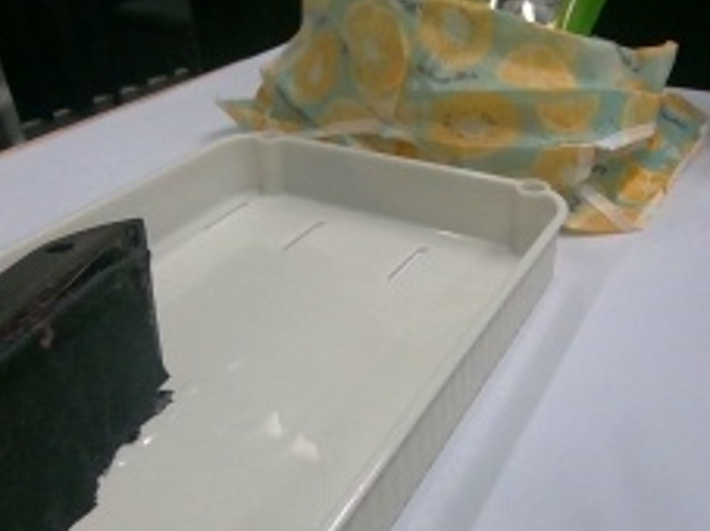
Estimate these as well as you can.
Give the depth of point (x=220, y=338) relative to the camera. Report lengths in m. Somewhere near 0.302 metres.
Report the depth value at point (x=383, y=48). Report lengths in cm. It's about 35.2 centimetres away.
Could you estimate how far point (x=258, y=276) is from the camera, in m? 0.340 metres or so.
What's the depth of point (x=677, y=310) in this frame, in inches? 11.6 inches.
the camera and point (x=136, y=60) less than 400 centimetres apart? yep
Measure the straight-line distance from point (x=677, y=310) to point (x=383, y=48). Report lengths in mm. roughly 196 millimetres
